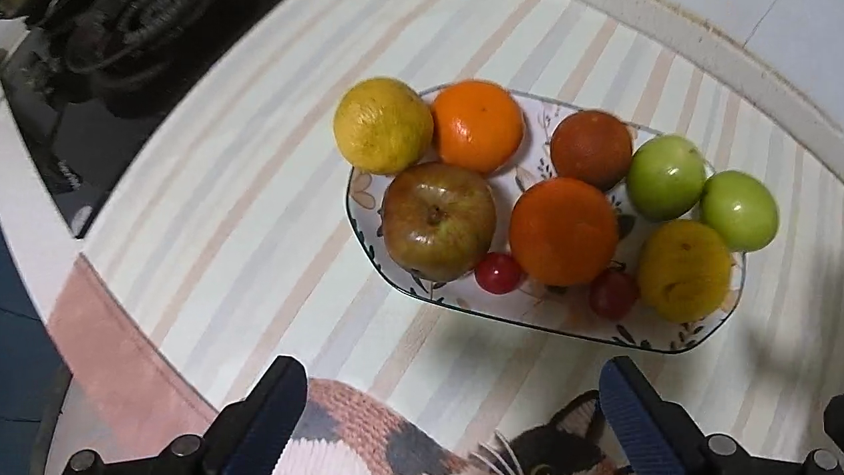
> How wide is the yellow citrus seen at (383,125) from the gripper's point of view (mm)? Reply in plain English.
To grasp the yellow citrus seen at (383,125), the gripper must open about 54 mm.
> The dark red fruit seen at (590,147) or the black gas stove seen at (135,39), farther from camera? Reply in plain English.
Looking at the dark red fruit seen at (590,147) and the black gas stove seen at (135,39), the one further back is the black gas stove.
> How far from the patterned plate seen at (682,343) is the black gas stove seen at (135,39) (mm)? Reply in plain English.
The segment joining the black gas stove seen at (135,39) and the patterned plate seen at (682,343) has a length of 566 mm.
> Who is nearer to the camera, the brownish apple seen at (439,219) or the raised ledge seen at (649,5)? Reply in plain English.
In the depth comparison of the brownish apple seen at (439,219) and the raised ledge seen at (649,5), the closer one is the brownish apple.
